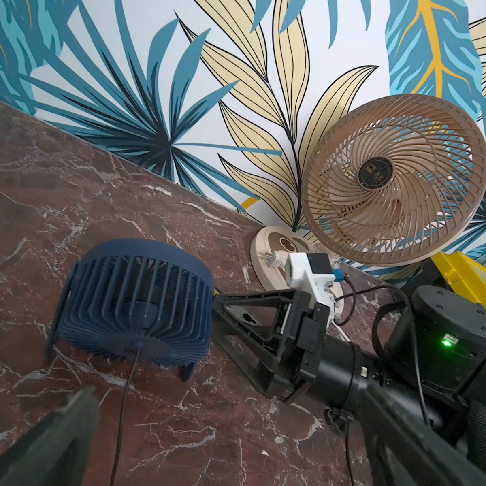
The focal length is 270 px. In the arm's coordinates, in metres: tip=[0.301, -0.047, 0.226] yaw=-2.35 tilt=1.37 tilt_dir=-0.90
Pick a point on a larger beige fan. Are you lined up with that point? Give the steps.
Larger beige fan: at (393, 176)
Spot straight below the gripper: below the image
Error right in the image ≈ 0.239 m
Error up in the image ≈ 0.303 m
Image right, in the arm's axes = (cos(yaw), sin(yaw)) = (cos(-2.35), sin(-2.35)) = (-0.703, -0.711)
Image up, in the arm's axes = (-sin(yaw), cos(yaw)) = (0.711, -0.703)
Move = error right * image right + error up * image up = 0.239 * (-0.703, -0.711) + 0.303 * (0.711, -0.703) = (0.047, -0.383) m
Target = tip + move = (0.301, -0.047) + (0.047, -0.383) = (0.348, -0.430) m
Distance to move = sqrt(0.047^2 + (-0.383)^2) = 0.386 m
Lined up (within 0.02 m)? 0.386 >= 0.02, so no
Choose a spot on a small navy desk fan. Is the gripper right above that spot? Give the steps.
Small navy desk fan: at (133, 303)
Spot straight below the gripper: below the image
Error right in the image ≈ -0.026 m
Error up in the image ≈ 0.088 m
Image right, in the arm's axes = (cos(yaw), sin(yaw)) = (cos(-2.35), sin(-2.35)) = (-0.703, -0.711)
Image up, in the arm's axes = (-sin(yaw), cos(yaw)) = (0.711, -0.703)
Move = error right * image right + error up * image up = -0.026 * (-0.703, -0.711) + 0.088 * (0.711, -0.703) = (0.081, -0.043) m
Target = tip + move = (0.301, -0.047) + (0.081, -0.043) = (0.382, -0.090) m
Distance to move = sqrt(0.081^2 + (-0.043)^2) = 0.092 m
Lined up (within 0.02 m)? 0.092 >= 0.02, so no
